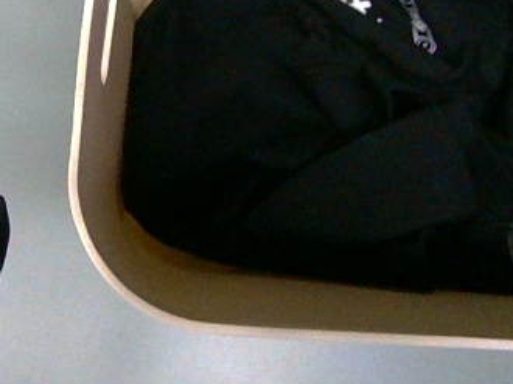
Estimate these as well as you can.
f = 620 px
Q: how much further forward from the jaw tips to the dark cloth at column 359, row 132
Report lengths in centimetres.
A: approx. 24.2 centimetres
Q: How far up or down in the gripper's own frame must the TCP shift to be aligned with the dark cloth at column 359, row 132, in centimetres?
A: down 14.0 centimetres
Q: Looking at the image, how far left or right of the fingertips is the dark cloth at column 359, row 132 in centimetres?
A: right 9.0 centimetres
